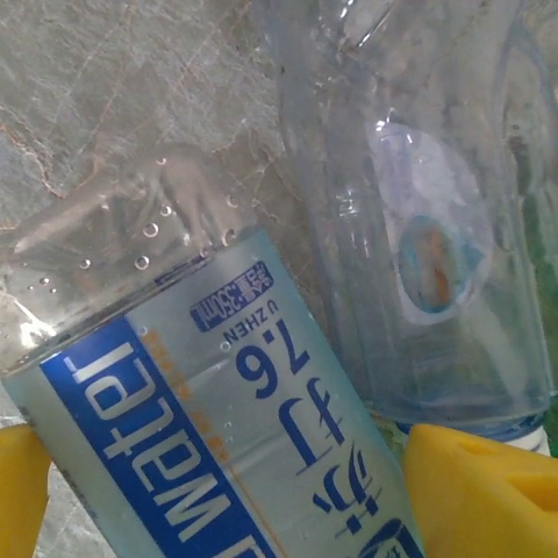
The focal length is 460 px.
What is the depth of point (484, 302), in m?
0.13
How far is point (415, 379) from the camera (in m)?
0.13
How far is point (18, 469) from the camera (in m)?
0.08
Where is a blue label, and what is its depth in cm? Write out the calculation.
Pixel: (105, 378)
Edges: (118, 485), (199, 435)
Apparent size = sqrt((199 - 118)**2 + (485 - 435)**2) = 95 px
Physical size ~ 1.7 cm
Depth = focal length * physical size / apparent size = 460 * 1.7 / 95 = 8.2 cm
